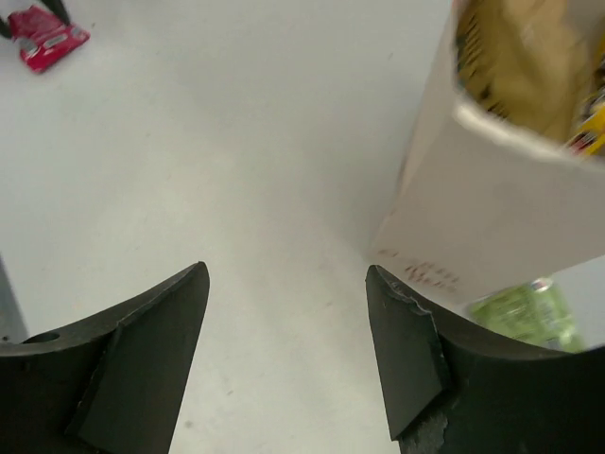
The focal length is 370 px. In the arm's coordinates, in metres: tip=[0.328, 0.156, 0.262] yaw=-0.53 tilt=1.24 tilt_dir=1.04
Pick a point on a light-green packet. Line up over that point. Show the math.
Light-green packet: at (526, 312)
Spot straight below the gripper: (293, 331)
Gap right in the image ≈ 0.233 m
Gap up in the image ≈ 0.018 m
Image right, in the arm's axes = (cos(yaw), sin(yaw)) = (cos(-0.53), sin(-0.53)) = (0.863, -0.506)
Image up, in the arm's axes = (-sin(yaw), cos(yaw)) = (0.506, 0.863)
Move = gap right × image right + gap up × image up = 0.233 × (0.863, -0.506) + 0.018 × (0.506, 0.863) = (0.210, -0.102) m
New position = tip + move = (0.328, 0.156) + (0.210, -0.102) = (0.538, 0.054) m
Distance to move = √(0.210² + (-0.102)²) = 0.233 m
Lined up before moving (within 0.02 m)? 0.233 ≥ 0.02, so no
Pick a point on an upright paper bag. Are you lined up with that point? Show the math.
Upright paper bag: at (492, 203)
Spot straight below the gripper: (293, 331)
Gap right in the image ≈ 0.111 m
Gap up in the image ≈ 0.050 m
Image right, in the arm's axes = (cos(yaw), sin(yaw)) = (cos(-0.53), sin(-0.53)) = (0.863, -0.506)
Image up, in the arm's axes = (-sin(yaw), cos(yaw)) = (0.506, 0.863)
Move = gap right × image right + gap up × image up = 0.111 × (0.863, -0.506) + 0.050 × (0.506, 0.863) = (0.121, -0.013) m
New position = tip + move = (0.328, 0.156) + (0.121, -0.013) = (0.449, 0.143) m
Distance to move = √(0.121² + (-0.013)²) = 0.122 m
Lined up (within 0.02 m)? 0.122 ≥ 0.02, so no
